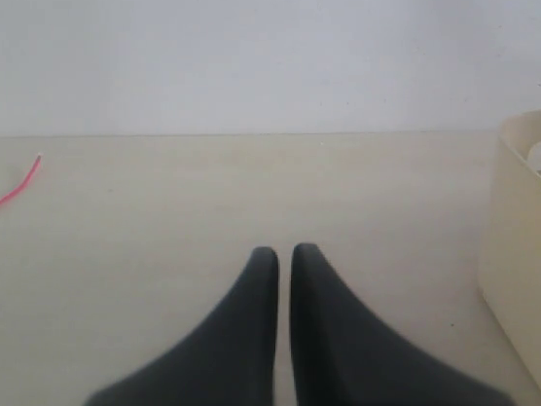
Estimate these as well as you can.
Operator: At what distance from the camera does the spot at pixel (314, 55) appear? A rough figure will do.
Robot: 63 cm
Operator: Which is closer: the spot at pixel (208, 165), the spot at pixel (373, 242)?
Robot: the spot at pixel (373, 242)
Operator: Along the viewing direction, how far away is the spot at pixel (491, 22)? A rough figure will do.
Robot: 60 cm
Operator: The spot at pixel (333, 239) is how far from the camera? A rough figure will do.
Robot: 47 cm
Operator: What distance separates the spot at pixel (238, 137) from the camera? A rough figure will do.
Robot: 69 cm
